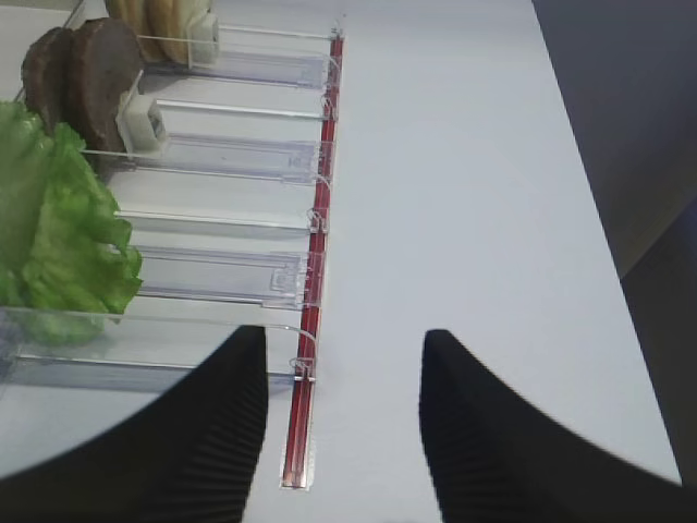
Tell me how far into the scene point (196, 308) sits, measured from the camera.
0.313 metres.
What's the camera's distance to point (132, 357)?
0.293 metres.
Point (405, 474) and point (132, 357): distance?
0.159 metres.
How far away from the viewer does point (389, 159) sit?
0.397 metres.
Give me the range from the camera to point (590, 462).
0.067 metres.
